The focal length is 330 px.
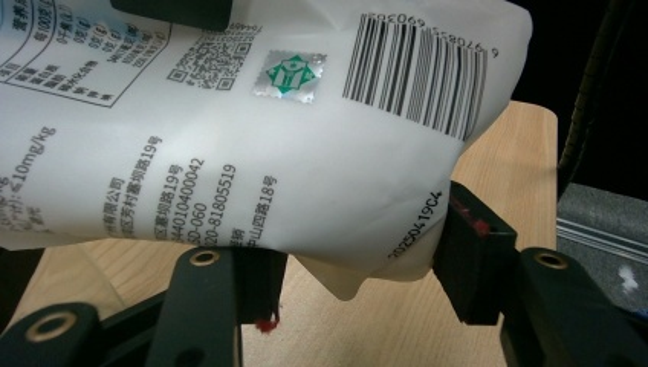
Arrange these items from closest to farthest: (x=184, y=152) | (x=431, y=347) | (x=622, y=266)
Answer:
(x=184, y=152) → (x=431, y=347) → (x=622, y=266)

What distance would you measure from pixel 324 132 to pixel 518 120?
31.4 cm

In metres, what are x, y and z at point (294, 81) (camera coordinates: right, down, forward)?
(-0.006, -0.020, 0.064)

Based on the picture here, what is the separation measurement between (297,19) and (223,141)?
2.9 centimetres

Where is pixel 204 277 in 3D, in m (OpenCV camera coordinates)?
(-0.021, 0.016, 0.057)

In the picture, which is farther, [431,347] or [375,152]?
[431,347]

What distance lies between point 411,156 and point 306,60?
0.091 feet

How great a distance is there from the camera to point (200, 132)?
61mm

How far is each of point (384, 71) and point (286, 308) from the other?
0.135 meters

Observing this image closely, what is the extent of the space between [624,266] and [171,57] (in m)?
1.217

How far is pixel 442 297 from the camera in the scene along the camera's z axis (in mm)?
168

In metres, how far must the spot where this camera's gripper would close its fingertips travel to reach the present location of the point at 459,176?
0.161

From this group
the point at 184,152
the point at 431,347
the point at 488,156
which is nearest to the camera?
the point at 184,152

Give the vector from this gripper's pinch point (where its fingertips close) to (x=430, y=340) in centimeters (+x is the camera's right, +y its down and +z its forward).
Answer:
(3.9, 6.4, 3.8)

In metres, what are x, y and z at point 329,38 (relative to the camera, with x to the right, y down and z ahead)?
(0.001, -0.028, 0.065)

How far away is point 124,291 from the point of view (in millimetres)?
174

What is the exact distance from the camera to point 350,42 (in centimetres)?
6.4

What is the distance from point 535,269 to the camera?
0.203 feet

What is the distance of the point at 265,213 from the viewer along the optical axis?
6.1 cm

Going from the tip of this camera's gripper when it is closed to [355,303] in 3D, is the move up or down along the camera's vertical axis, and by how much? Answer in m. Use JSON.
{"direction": "down", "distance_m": 0.053}

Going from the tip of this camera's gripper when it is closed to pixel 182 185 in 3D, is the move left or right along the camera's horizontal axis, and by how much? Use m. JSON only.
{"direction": "left", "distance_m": 0.035}

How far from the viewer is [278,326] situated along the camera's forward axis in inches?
6.22

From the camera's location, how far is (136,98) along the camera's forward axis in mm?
64

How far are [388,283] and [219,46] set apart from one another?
146 millimetres

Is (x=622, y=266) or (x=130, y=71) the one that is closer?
(x=130, y=71)

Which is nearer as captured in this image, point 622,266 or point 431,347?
point 431,347

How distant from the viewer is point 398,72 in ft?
0.208
